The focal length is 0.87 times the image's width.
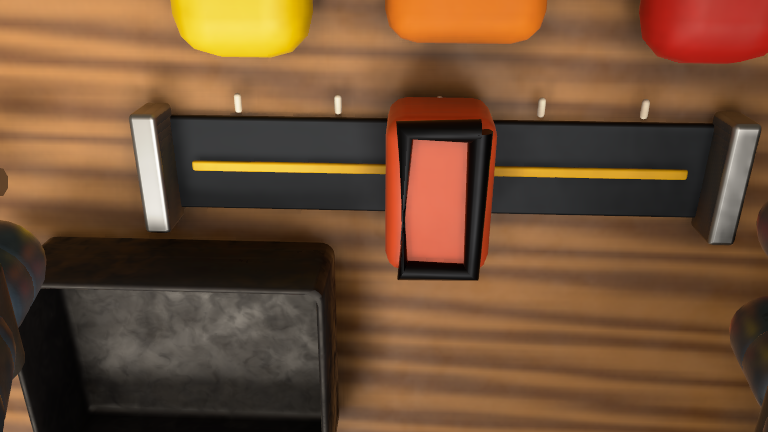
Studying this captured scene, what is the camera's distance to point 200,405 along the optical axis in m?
0.462

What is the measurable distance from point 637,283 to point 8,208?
39.0 centimetres

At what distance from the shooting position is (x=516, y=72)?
1.192 ft

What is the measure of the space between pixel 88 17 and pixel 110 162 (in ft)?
0.272

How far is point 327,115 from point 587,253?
17.7cm

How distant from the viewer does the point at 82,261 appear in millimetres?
383

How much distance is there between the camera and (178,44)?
0.365 m

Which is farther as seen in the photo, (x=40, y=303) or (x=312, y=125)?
(x=40, y=303)

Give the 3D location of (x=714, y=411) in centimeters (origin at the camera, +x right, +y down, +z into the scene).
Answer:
(22.3, 13.2, 45.1)

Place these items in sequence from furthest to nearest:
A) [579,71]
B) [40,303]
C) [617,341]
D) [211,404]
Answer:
[211,404] → [617,341] → [40,303] → [579,71]

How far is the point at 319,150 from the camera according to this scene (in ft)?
1.247

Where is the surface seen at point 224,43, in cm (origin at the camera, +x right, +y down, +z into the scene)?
(-7.7, -8.3, 32.2)

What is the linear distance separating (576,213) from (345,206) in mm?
135

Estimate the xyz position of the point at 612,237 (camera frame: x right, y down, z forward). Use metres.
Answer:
(0.137, 0.013, 0.401)

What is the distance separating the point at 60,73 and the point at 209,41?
0.363 ft

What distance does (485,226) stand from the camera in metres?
0.343

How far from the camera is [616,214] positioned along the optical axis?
389mm

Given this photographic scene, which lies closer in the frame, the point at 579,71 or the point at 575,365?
the point at 579,71

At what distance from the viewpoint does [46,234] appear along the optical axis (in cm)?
41.6

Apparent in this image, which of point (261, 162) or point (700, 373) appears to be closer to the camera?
point (261, 162)

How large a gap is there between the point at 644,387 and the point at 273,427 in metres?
0.250

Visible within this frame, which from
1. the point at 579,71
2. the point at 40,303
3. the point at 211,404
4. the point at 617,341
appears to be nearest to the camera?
the point at 579,71

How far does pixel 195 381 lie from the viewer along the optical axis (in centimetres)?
45.3
